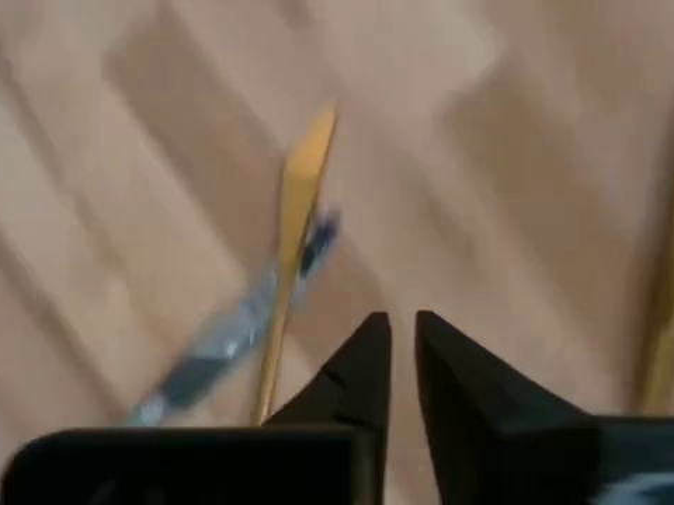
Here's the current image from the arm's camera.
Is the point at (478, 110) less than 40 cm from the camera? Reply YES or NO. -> YES.
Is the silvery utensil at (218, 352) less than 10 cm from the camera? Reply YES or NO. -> NO.
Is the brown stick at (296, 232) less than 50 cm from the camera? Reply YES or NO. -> YES.
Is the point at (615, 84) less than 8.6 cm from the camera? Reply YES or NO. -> NO.
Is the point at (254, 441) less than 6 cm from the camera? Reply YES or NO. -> YES.
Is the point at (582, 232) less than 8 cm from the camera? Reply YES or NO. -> NO.
